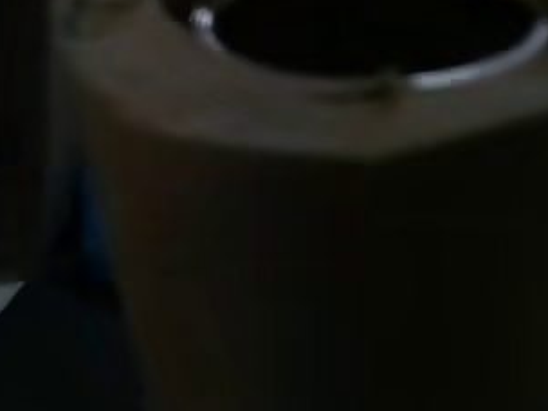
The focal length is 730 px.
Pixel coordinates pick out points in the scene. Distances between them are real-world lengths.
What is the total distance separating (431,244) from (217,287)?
20 millimetres

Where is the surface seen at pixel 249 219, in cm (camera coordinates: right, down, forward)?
(-0.2, 0.1, 6.2)

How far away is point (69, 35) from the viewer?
8.1 cm

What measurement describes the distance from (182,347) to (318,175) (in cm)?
2.7

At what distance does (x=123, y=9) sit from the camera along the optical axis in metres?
0.08

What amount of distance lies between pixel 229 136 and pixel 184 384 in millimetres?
30

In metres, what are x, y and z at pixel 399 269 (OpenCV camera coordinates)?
(0.010, 0.005, 0.061)

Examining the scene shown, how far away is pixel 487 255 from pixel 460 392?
0.02 m

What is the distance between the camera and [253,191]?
0.06 m

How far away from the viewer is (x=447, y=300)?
0.06 meters

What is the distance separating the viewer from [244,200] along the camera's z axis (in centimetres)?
6.1

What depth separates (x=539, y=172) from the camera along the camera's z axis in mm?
58

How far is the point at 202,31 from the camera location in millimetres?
88

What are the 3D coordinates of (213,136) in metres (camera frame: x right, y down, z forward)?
(-0.005, -0.006, 0.062)

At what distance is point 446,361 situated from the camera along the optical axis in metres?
0.07

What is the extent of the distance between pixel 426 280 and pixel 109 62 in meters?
0.04

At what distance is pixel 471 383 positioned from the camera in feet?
0.23

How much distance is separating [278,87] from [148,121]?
1.3 cm
